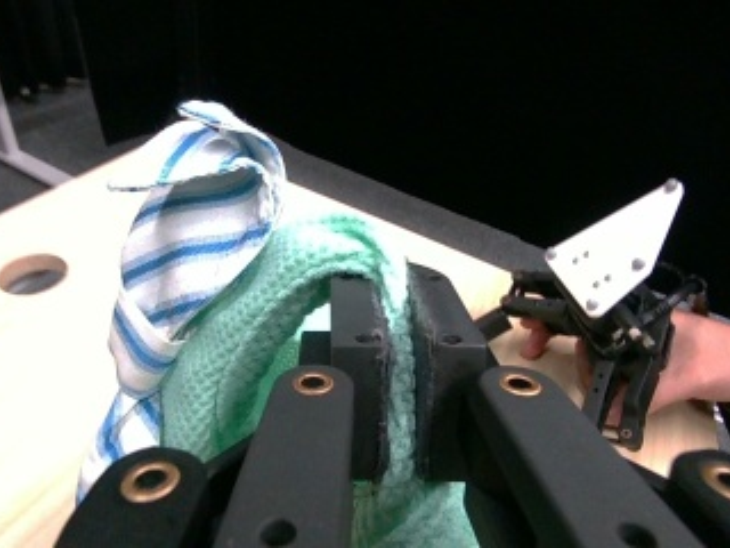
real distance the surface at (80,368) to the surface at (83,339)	1.0 in
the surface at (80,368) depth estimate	12.6 in
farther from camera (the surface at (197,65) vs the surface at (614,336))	the surface at (197,65)
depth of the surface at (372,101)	45.2 in
